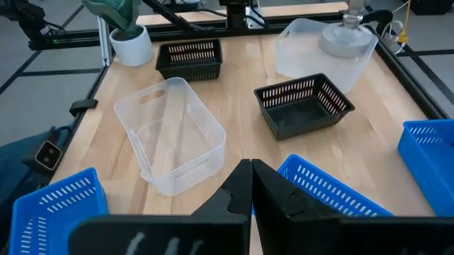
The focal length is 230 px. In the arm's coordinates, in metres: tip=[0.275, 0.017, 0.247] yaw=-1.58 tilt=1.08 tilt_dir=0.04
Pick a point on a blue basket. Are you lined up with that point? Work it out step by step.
Blue basket: at (50, 211)
Where the gripper would land if lowered straight down: below the picture
Error right in the picture ≈ -0.311 m
Error up in the picture ≈ 0.077 m
Picture right, in the arm's axes = (cos(yaw), sin(yaw)) = (cos(-1.58), sin(-1.58)) = (-0.009, -1.000)
Picture up, in the arm's axes = (-sin(yaw), cos(yaw)) = (1.000, -0.009)
Move = error right * picture right + error up * picture up = -0.311 * (-0.009, -1.000) + 0.077 * (1.000, -0.009) = (0.080, 0.310) m
Goal = tip + move = (0.275, 0.017) + (0.080, 0.310) = (0.355, 0.327) m
Length of the move = sqrt(0.080^2 + 0.310^2) = 0.320 m
Lined up (within 0.02 m)? 0.320 >= 0.02, so no
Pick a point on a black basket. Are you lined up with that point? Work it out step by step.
Black basket: at (305, 105)
Where the gripper would land if lowered straight down: below the picture
Error right in the picture ≈ 0.133 m
Error up in the picture ≈ 0.301 m
Picture right, in the arm's axes = (cos(yaw), sin(yaw)) = (cos(-1.58), sin(-1.58)) = (-0.009, -1.000)
Picture up, in the arm's axes = (-sin(yaw), cos(yaw)) = (1.000, -0.009)
Move = error right * picture right + error up * picture up = 0.133 * (-0.009, -1.000) + 0.301 * (1.000, -0.009) = (0.300, -0.136) m
Goal = tip + move = (0.275, 0.017) + (0.300, -0.136) = (0.575, -0.119) m
Length of the move = sqrt(0.300^2 + (-0.136)^2) = 0.329 m
Lined up (within 0.02 m)? 0.329 >= 0.02, so no
